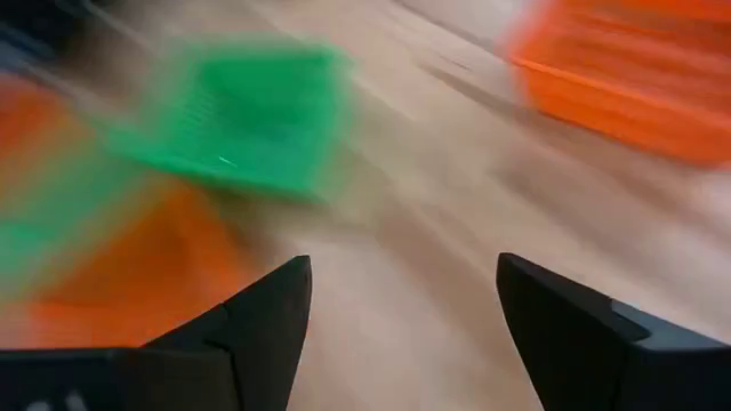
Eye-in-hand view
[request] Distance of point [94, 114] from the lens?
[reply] Point [94, 114] sits 43.1cm from the camera.
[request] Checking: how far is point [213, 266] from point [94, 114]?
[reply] As the crow flies, point [213, 266] to point [94, 114] is 28.6cm.
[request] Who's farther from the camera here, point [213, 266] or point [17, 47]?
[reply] When point [213, 266] and point [17, 47] are compared by camera distance, the farther is point [17, 47].
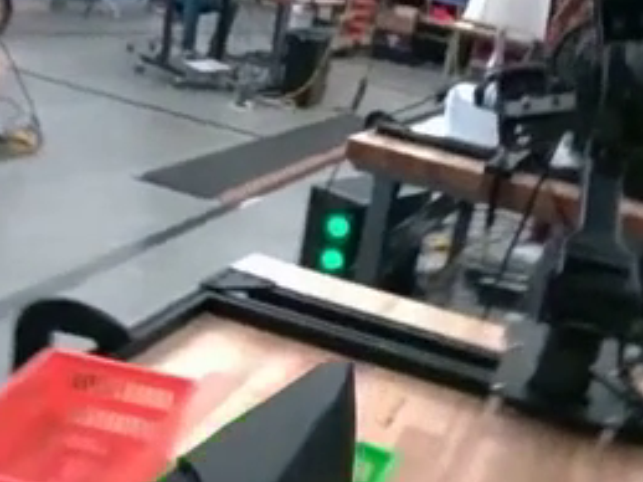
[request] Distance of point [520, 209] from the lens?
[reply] Point [520, 209] sits 173.1cm from the camera.
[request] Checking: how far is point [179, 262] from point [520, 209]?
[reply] As the crow flies, point [179, 262] to point [520, 209] is 174.3cm.
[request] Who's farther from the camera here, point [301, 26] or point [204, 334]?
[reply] When point [301, 26] and point [204, 334] are compared by camera distance, the farther is point [301, 26].
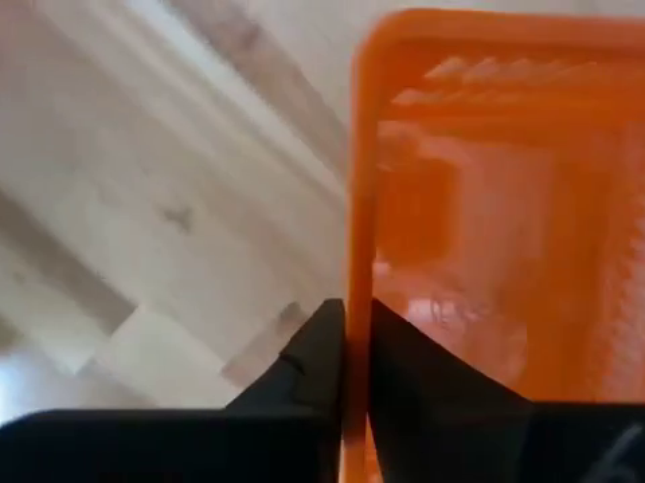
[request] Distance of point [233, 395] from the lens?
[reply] Point [233, 395] sits 17.3cm from the camera.
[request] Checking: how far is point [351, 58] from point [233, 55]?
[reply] As the crow flies, point [351, 58] to point [233, 55] is 3.8cm.
